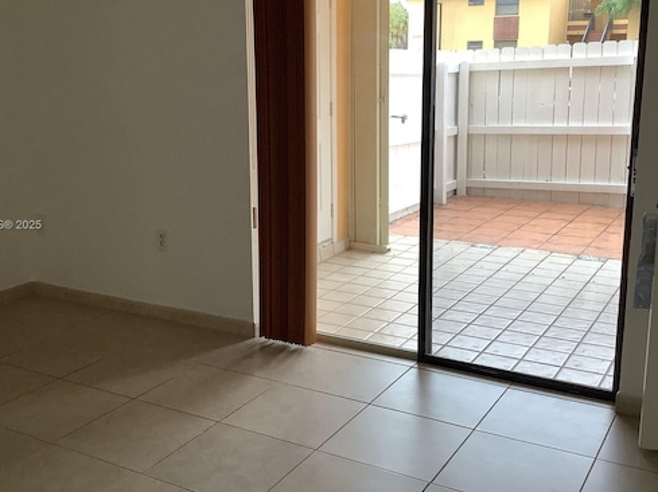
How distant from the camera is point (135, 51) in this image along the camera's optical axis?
11.9 ft

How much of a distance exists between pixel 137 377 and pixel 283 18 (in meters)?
1.74

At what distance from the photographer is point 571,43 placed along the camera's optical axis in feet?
15.7

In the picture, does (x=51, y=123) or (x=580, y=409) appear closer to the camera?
(x=580, y=409)

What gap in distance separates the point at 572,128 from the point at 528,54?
26.5 inches

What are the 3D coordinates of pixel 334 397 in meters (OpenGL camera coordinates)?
(0.02, -0.62, -2.98)

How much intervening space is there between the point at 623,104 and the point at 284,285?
3450 mm

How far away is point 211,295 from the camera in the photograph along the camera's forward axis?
146 inches

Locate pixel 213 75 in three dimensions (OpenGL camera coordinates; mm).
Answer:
(-560, 824, -3439)

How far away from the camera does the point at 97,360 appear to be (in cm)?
334

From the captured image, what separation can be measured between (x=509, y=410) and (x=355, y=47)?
10.1ft

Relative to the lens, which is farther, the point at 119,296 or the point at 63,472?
the point at 119,296

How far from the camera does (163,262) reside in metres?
3.83

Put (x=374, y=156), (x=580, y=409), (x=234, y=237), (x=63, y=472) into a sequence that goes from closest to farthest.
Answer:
1. (x=63, y=472)
2. (x=580, y=409)
3. (x=234, y=237)
4. (x=374, y=156)

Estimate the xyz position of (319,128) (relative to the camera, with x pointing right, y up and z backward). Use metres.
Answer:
(-0.07, 0.80, -4.88)

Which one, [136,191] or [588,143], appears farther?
[588,143]

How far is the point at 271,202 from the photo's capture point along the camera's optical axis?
345cm

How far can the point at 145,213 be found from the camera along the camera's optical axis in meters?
3.82

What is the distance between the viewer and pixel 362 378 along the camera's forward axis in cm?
316

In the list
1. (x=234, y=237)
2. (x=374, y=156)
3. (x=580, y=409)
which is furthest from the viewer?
(x=374, y=156)

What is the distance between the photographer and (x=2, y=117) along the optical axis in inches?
157

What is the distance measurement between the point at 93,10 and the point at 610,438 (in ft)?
10.4

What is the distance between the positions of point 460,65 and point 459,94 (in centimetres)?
24
